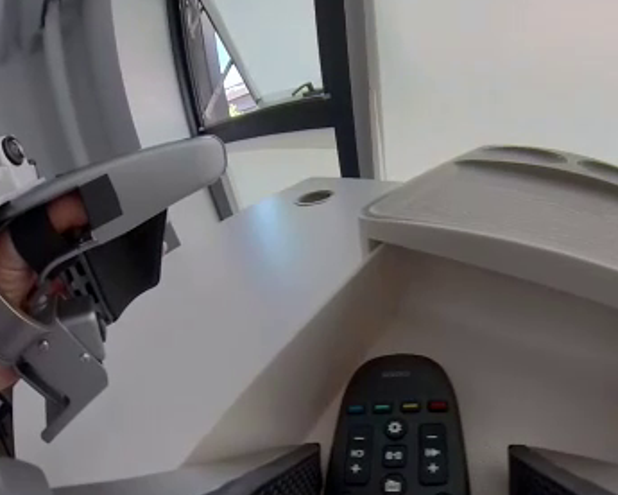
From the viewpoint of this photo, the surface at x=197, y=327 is 26 cm away.
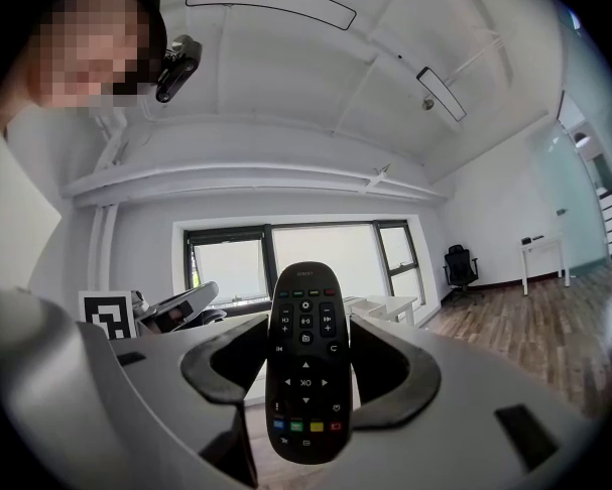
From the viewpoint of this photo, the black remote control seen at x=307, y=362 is 9 cm away.
